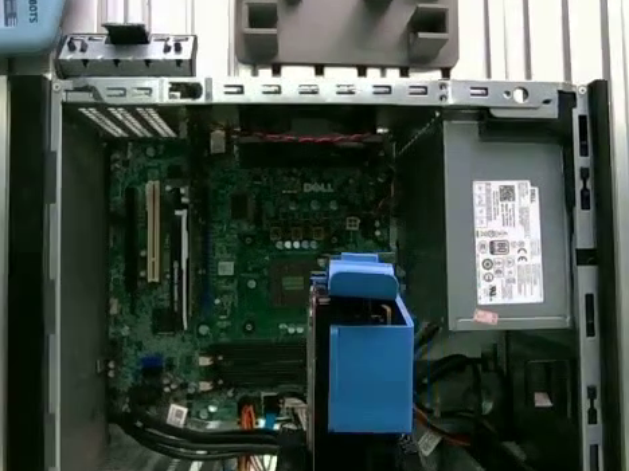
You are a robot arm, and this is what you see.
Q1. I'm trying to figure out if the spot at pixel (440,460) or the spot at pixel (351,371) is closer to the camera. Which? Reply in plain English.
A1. In the depth comparison of the spot at pixel (440,460) and the spot at pixel (351,371), the closer one is the spot at pixel (351,371).

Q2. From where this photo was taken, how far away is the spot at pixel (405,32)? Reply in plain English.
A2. The range from the camera to the spot at pixel (405,32) is 49.2 cm.

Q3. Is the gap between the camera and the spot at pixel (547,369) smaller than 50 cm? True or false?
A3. True.

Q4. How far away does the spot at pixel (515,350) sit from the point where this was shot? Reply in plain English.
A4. The spot at pixel (515,350) lies at roughly 46.3 cm from the camera.

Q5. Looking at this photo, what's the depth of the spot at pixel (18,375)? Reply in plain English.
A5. The estimated depth of the spot at pixel (18,375) from the camera is 29.7 cm.

